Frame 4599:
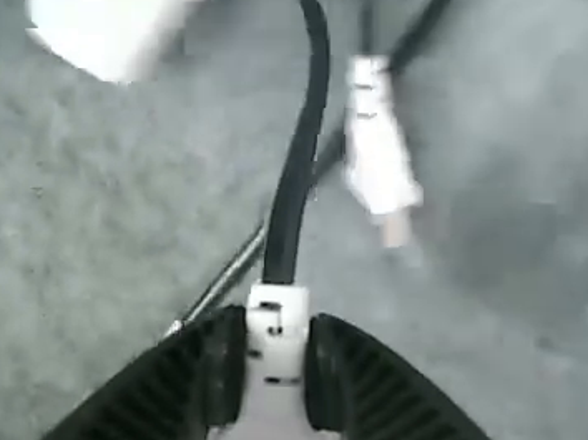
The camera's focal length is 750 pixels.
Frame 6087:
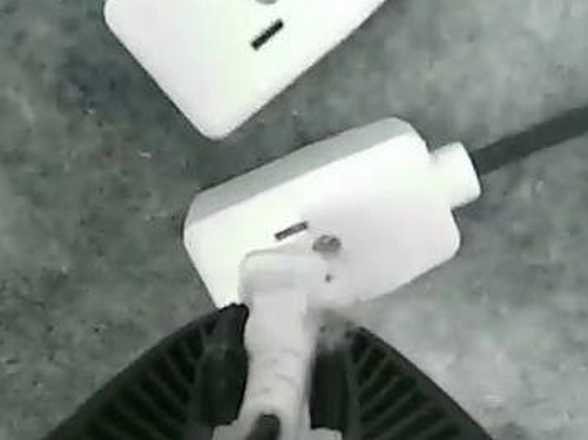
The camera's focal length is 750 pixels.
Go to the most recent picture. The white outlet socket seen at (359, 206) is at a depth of 14 cm.
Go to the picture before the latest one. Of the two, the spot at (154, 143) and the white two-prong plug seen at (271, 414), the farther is the spot at (154, 143).
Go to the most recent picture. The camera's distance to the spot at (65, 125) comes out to 16 cm.
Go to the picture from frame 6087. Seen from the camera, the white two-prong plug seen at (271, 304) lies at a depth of 13 cm.
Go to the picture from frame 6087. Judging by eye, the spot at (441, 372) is 17 cm from the camera.
